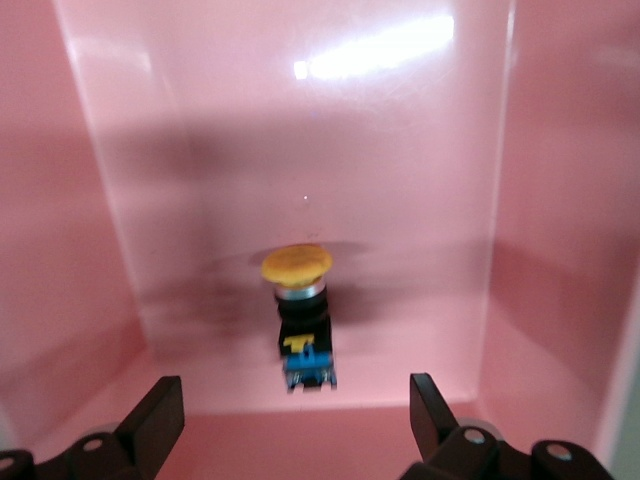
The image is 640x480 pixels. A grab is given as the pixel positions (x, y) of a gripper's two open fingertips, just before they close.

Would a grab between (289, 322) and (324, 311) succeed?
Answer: No

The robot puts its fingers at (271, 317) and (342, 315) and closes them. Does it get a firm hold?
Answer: Yes

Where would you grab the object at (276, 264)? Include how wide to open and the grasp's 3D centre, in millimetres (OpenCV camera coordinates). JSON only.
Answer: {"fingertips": [[263, 313], [350, 310]], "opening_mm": 52, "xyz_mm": [-9, 42, 231]}

